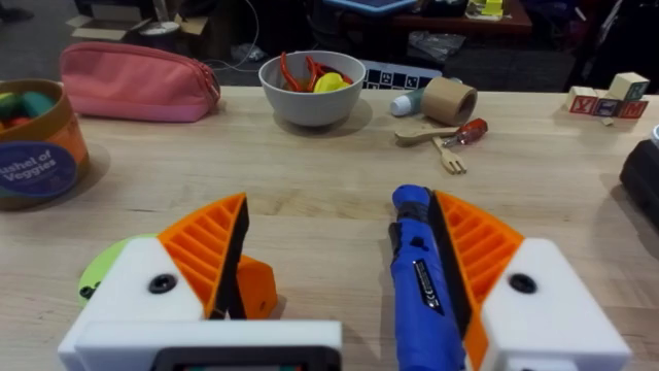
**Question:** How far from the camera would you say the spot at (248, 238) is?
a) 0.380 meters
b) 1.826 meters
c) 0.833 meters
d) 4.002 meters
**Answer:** a

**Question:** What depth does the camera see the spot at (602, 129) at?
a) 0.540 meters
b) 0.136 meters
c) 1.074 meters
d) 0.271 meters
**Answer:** a

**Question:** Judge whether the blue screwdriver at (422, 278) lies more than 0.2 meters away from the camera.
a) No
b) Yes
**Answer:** b

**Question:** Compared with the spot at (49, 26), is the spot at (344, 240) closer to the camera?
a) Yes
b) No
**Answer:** a

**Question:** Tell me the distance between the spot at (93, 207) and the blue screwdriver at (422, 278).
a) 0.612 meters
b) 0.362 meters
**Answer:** b

